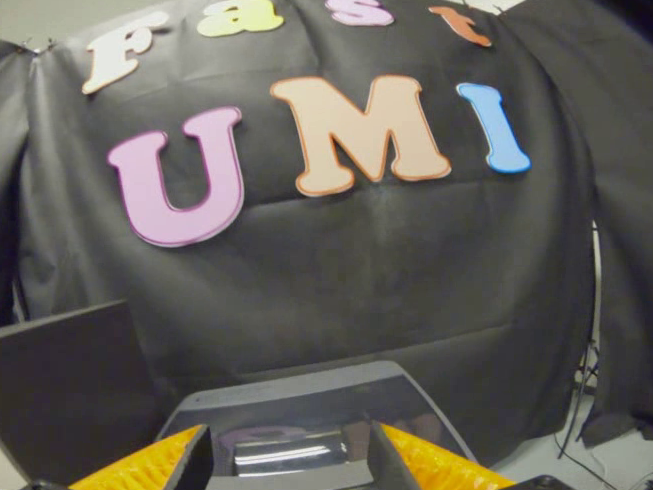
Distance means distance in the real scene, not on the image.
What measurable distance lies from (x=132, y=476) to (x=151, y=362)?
0.462 metres

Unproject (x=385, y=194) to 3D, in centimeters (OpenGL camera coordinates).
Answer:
(9.7, 9.8, -53.2)

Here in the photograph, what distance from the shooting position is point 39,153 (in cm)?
49.2

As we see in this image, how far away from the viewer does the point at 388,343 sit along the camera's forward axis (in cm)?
50.0

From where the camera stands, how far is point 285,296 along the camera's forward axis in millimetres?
490

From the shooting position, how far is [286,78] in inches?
21.84

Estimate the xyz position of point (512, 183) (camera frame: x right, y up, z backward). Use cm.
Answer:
(36.7, 15.6, -56.9)

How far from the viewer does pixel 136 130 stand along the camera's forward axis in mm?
516

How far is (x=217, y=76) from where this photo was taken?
0.545 metres

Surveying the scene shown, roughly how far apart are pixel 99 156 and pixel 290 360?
56.6cm

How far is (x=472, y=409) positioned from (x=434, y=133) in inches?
23.45

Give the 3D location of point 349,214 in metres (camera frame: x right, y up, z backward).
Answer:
(0.037, 0.056, -0.521)

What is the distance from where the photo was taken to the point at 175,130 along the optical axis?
1.713 feet

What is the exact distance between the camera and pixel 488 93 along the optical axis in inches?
23.78

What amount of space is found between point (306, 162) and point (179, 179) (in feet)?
0.701

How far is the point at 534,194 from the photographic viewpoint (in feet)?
1.874

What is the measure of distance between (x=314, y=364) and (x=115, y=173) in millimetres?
530

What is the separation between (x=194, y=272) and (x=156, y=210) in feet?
0.460
